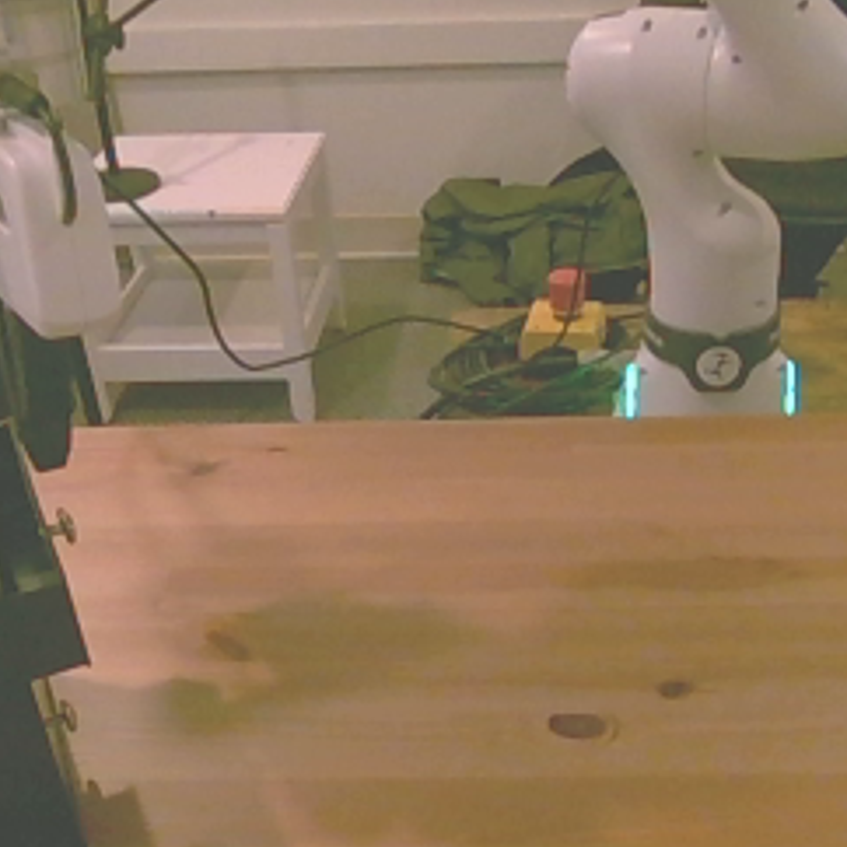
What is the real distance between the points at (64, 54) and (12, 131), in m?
0.050
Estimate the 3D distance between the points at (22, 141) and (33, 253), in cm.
4.4
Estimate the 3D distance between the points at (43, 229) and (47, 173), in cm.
2.2
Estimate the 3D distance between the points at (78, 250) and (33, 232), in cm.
1.9
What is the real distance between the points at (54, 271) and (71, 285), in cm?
0.9
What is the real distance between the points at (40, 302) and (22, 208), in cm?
3.8
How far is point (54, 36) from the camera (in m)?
0.566
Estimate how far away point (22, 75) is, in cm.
55.9
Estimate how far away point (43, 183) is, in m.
0.531
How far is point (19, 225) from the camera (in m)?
0.534
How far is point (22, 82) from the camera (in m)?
0.559
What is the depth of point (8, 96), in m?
0.543
